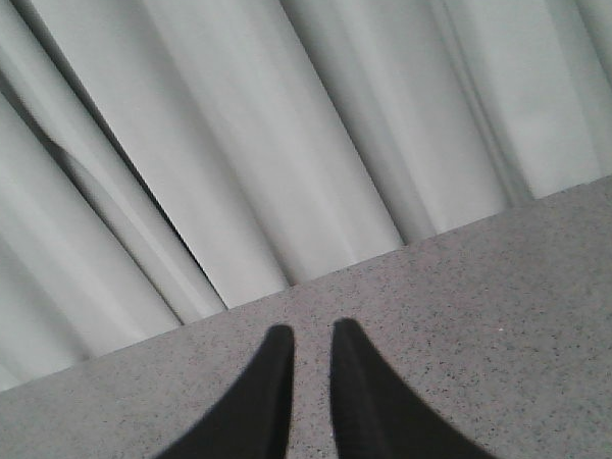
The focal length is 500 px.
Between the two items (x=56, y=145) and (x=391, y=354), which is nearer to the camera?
(x=391, y=354)

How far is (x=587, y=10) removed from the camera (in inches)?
21.22

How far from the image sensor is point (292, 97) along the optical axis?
1.906 ft

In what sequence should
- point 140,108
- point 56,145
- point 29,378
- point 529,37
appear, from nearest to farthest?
point 529,37, point 140,108, point 56,145, point 29,378

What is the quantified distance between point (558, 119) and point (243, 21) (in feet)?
1.228

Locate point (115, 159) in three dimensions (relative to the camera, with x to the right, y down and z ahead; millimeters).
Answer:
(-237, -87, 630)

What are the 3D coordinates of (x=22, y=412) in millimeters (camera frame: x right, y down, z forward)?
(-405, 262, 731)

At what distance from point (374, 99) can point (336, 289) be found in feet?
0.789

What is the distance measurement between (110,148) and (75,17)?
15.1 cm

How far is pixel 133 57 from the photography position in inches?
22.53

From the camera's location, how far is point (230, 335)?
2.162 ft

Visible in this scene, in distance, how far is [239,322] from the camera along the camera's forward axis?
2.212 feet

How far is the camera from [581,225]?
532mm

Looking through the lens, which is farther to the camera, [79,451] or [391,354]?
[79,451]

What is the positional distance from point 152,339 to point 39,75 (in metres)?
0.385

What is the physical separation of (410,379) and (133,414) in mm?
345

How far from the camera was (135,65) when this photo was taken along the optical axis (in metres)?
0.575

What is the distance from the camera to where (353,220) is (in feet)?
2.112

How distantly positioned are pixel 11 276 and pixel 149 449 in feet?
1.197

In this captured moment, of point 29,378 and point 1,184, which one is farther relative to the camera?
point 29,378

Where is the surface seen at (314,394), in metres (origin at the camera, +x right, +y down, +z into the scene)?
(0.009, 0.161, 0.493)

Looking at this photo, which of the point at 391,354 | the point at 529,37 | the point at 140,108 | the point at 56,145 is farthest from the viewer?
the point at 56,145

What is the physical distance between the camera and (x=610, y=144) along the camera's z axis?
580mm
